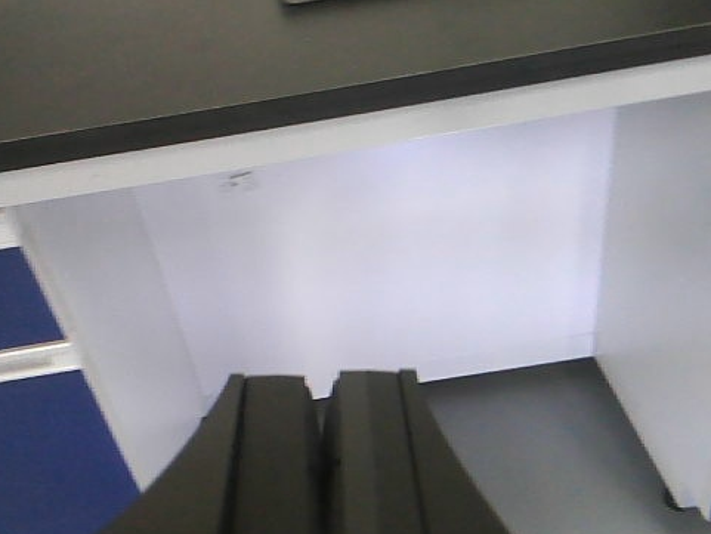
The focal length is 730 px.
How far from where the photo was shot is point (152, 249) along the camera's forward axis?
1.024 metres

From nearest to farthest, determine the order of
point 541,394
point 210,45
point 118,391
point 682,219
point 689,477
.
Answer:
point 210,45 < point 118,391 < point 682,219 < point 689,477 < point 541,394

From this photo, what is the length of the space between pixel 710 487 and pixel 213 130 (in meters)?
0.795

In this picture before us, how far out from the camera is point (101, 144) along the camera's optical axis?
518mm

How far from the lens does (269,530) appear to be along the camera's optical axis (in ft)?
0.283

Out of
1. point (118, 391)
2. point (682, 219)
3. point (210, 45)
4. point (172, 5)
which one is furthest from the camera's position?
point (682, 219)

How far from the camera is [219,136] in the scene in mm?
526

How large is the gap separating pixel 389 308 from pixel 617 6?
0.681 meters

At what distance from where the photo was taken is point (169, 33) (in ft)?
2.043

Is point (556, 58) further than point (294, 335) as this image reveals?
No

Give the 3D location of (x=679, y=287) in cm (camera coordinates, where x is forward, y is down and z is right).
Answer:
(90.0, 2.4, 38.8)

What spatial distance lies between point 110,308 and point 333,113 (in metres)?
0.378

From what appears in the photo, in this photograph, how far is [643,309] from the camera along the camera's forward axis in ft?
3.363

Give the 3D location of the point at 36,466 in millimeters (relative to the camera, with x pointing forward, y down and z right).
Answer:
(750, 206, -329)

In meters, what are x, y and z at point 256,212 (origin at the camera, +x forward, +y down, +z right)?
(1.022, -0.077, -0.139)

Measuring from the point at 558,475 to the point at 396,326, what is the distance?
0.332m

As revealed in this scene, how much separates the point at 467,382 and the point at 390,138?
845mm

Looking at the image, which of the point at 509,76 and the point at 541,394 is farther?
the point at 541,394

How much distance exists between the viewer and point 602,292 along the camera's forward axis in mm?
1180

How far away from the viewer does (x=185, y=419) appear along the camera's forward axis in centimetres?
105.3

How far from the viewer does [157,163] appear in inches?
21.22

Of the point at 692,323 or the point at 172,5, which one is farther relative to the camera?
the point at 692,323

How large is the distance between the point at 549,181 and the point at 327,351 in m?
0.449
